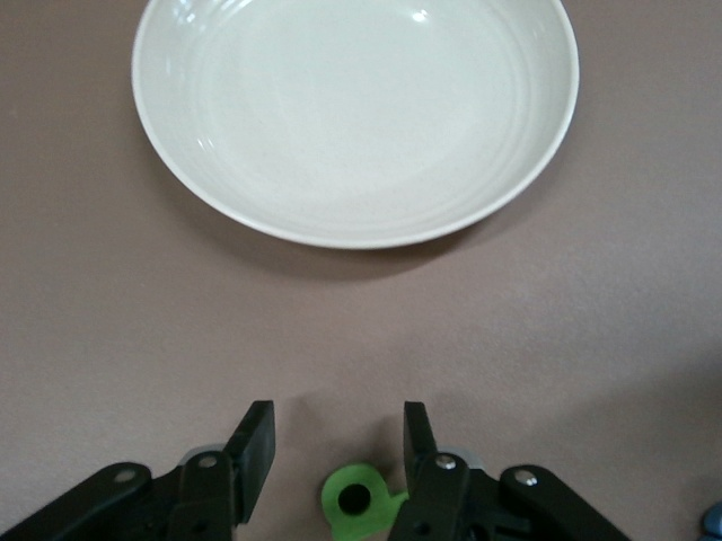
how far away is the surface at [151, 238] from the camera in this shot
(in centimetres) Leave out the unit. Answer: 19.2
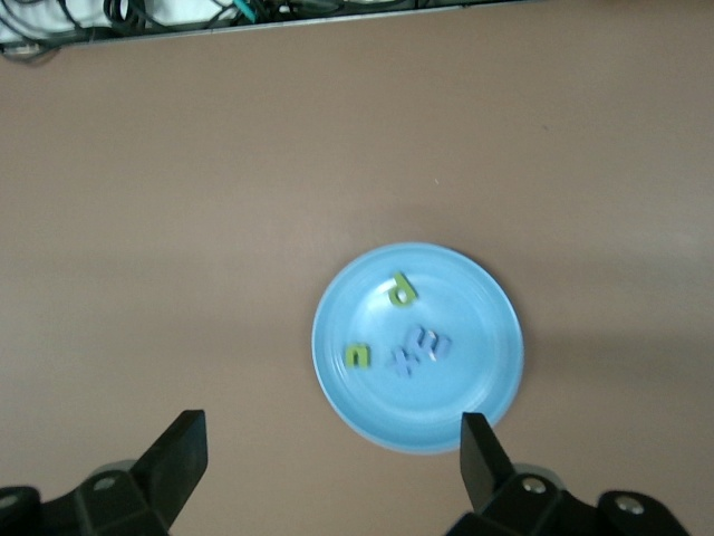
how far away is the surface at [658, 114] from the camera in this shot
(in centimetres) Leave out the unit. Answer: 38.1
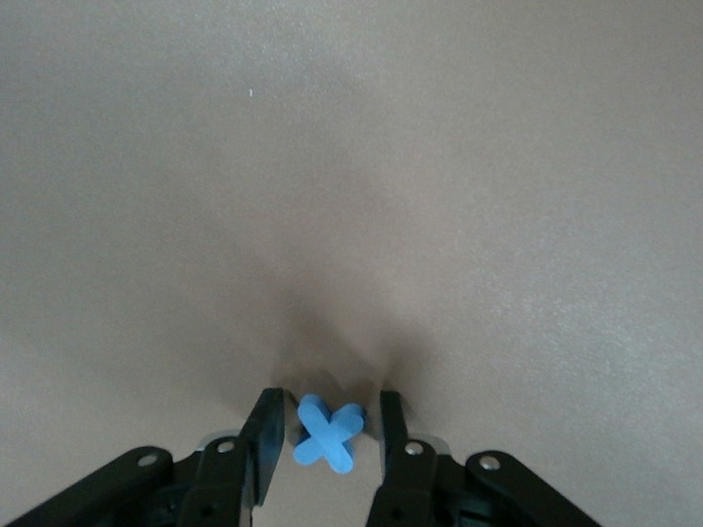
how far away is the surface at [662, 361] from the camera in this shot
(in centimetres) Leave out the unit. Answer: 14.4
